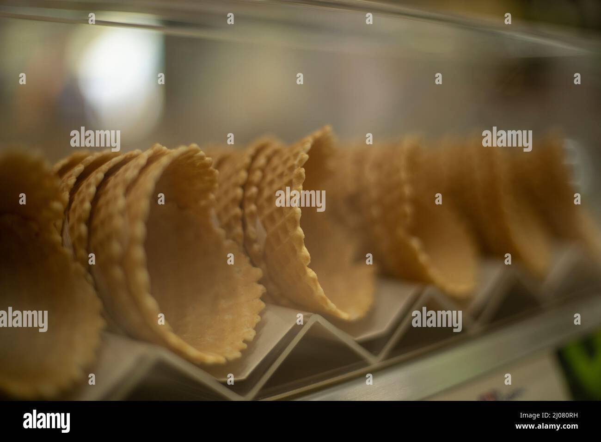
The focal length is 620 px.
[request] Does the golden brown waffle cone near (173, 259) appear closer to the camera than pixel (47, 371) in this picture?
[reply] No
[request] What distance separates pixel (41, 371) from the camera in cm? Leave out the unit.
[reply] 19.5
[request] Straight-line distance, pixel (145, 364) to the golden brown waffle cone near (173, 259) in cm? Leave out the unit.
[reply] 4.9
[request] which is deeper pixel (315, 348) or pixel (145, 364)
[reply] pixel (315, 348)
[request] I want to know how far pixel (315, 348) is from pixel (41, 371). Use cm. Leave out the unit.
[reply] 9.9
